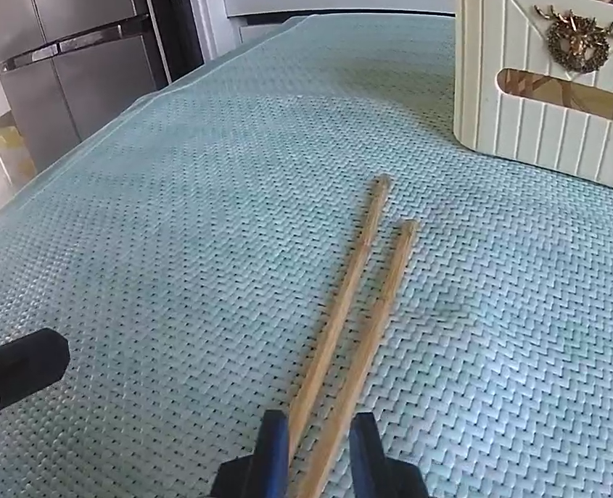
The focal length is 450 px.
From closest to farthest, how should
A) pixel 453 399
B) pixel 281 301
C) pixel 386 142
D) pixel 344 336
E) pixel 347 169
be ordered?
pixel 453 399
pixel 344 336
pixel 281 301
pixel 347 169
pixel 386 142

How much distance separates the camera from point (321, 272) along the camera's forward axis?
222mm

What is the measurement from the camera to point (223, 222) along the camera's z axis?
269 millimetres

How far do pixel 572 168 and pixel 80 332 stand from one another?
0.319m

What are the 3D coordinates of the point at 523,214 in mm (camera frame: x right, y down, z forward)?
(122, -22, 231)

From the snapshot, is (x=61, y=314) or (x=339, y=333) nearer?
(x=339, y=333)

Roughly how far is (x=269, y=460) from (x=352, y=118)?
316mm

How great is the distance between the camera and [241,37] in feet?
2.848

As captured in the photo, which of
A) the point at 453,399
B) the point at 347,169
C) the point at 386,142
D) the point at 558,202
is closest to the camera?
the point at 453,399

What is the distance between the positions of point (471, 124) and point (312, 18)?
0.554m

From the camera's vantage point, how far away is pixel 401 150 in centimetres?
31.3

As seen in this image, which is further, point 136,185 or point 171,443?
point 136,185

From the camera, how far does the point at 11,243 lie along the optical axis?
0.299m

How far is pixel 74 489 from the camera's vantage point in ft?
0.464

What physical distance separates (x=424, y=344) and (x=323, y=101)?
0.889 feet

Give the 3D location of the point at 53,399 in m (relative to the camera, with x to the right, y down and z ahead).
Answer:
(-0.121, 0.067, 0.179)

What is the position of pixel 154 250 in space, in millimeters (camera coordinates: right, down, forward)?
(-91, -1, 257)

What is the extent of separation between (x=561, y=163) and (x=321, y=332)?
0.675 feet

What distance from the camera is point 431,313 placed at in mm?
190

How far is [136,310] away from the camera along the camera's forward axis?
21.9 centimetres

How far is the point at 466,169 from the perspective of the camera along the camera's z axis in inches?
11.05

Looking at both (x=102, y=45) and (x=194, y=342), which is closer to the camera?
(x=194, y=342)

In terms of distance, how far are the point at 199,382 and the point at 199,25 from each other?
32.44 inches
